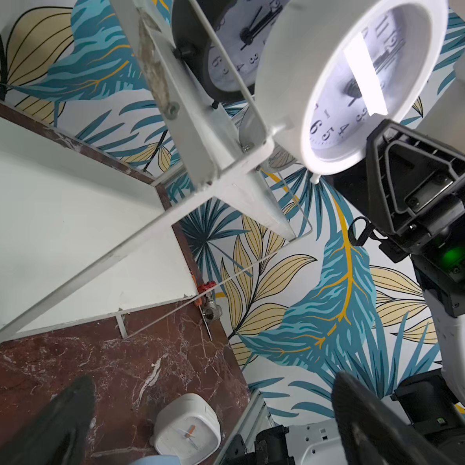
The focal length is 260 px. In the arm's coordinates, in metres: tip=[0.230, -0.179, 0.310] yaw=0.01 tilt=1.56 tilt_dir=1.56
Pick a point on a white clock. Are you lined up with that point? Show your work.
White clock: at (329, 54)
Where the gripper would land if it went straight down: left of the image
Error right in the image ≈ -0.054 m, after correcting for the viewing angle (in raw pixels, the point is right of the landing spot)
Error up in the image ≈ 0.069 m
Image right, in the arm's axes = (cos(yaw), sin(yaw)) = (cos(0.01), sin(0.01)) = (1.000, 0.010)
Image up, in the arm's axes = (-sin(yaw), cos(yaw)) = (-0.010, 1.000)
Move = error right * image right + error up * image up = -0.054 * (1.000, 0.010) + 0.069 * (-0.010, 1.000) = (-0.055, 0.068) m
Target = tip + move = (0.230, -0.179) + (-0.055, 0.068) = (0.175, -0.111) m
Distance to move = sqrt((-0.055)^2 + 0.068^2) = 0.087 m
Lined up (within 0.02 m)? 0.087 >= 0.02, so no
